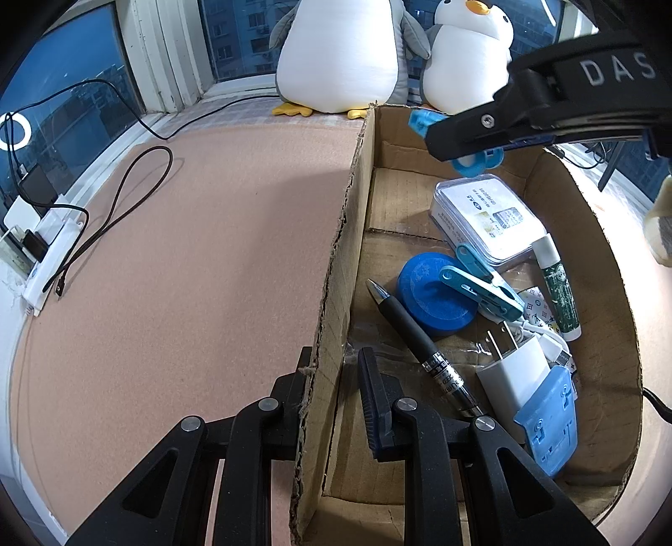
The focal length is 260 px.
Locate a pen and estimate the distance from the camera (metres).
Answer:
[420, 345], 0.120 metres

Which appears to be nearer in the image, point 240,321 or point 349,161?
point 240,321

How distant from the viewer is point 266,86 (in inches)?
13.68

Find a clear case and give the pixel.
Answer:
(487, 219)

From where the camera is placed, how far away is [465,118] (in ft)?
0.24

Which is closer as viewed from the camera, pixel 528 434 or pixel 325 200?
pixel 528 434

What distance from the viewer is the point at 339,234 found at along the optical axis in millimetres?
99

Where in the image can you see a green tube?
(559, 286)

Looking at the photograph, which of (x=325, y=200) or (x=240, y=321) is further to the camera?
(x=325, y=200)

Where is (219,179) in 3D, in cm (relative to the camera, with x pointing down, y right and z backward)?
(-10.3, -11.5, -21.7)

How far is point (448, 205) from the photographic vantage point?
151mm

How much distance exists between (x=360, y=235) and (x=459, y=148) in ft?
0.26

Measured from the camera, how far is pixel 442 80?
233mm

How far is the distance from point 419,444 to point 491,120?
106mm

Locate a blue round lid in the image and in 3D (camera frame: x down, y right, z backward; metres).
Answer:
(429,294), at (0.005, 0.049, -0.132)

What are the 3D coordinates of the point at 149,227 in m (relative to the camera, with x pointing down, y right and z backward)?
(-0.055, -0.176, -0.190)

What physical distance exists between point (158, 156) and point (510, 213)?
40.7cm

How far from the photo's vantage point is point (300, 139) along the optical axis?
246 millimetres

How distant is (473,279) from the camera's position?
123mm

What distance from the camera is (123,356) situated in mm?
132

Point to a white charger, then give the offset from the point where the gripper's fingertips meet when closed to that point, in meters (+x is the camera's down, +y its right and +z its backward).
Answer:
[515, 378], offset (0.009, 0.084, 0.036)

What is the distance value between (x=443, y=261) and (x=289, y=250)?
99 mm
